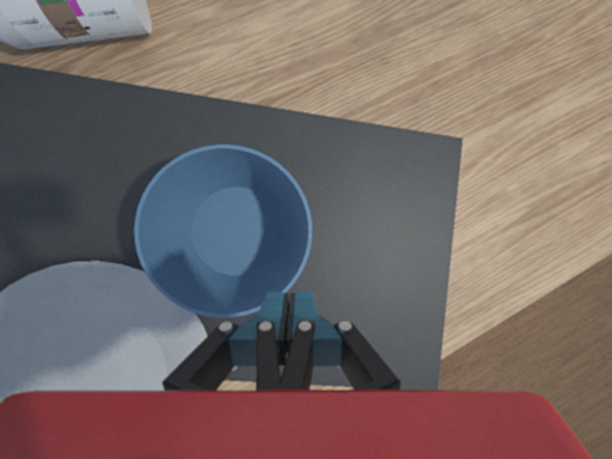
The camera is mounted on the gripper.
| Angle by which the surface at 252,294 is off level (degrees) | 77° |
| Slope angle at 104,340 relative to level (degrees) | 0° |
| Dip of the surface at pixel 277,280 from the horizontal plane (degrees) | 78° |
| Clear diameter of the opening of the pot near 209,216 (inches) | 5.3 in |
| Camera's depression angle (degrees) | 83° |
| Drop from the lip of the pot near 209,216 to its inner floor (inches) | 3.0 in |
